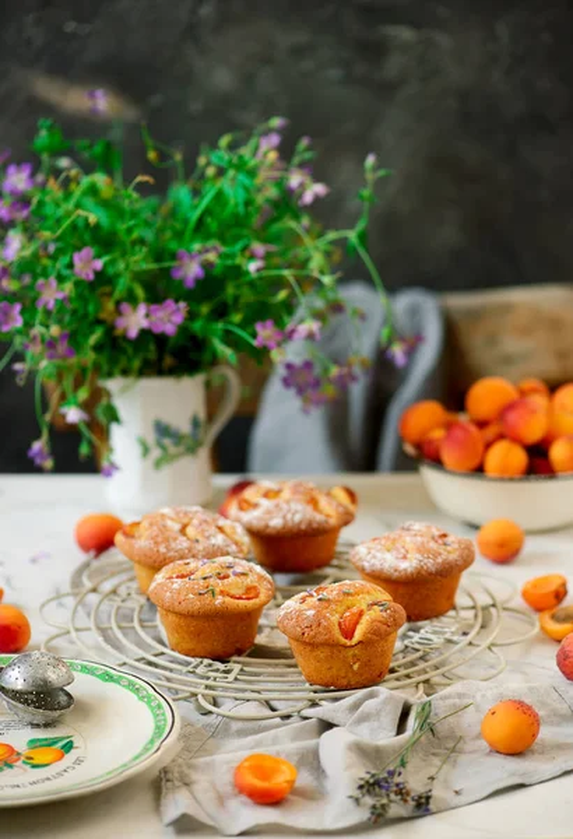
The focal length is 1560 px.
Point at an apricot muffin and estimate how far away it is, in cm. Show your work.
Pixel: (178, 540)
Edges: (118, 547), (243, 530)
Apparent size = sqrt((243 - 118)**2 + (547 - 530)**2) = 126 px
True size ~ 9.1 cm
Distance = focal length * true size / apparent size = 1560 * 9.1 / 126 = 112.7 cm
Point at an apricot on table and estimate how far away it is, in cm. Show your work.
Pixel: (264, 778)
Edges: (235, 776), (295, 779)
Apparent size = sqrt((295 - 235)**2 + (779 - 776)**2) = 60 px
True size ~ 3.3 cm
Distance = focal length * true size / apparent size = 1560 * 3.3 / 60 = 85.8 cm
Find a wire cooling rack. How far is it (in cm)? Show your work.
Pixel: (273, 664)
Edges: (51, 635), (524, 639)
Apparent size = sqrt((524 - 51)**2 + (639 - 635)**2) = 473 px
True size ~ 31.6 cm
Distance = focal length * true size / apparent size = 1560 * 31.6 / 473 = 104.2 cm
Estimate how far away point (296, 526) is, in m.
1.158
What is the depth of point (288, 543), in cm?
116.7
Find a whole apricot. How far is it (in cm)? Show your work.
Pixel: (510, 727)
Edges: (484, 737), (538, 715)
Apparent size = sqrt((538 - 484)**2 + (737 - 715)**2) = 58 px
True size ~ 3.4 cm
Distance = focal length * true size / apparent size = 1560 * 3.4 / 58 = 91.4 cm
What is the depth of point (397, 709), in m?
0.913
